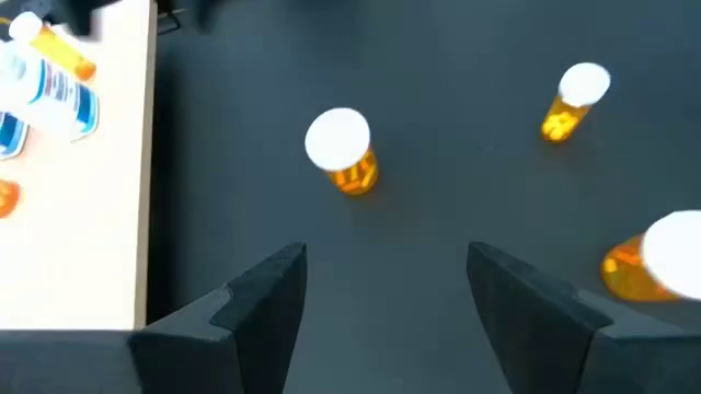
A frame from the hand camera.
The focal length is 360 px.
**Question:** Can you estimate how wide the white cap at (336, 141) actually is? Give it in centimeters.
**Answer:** 4.5 centimeters

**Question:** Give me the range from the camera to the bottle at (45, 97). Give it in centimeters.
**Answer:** 28.7 centimeters

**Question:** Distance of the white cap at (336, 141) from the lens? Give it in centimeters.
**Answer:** 24.7 centimeters

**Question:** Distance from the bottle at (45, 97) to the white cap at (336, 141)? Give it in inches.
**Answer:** 9.7 inches

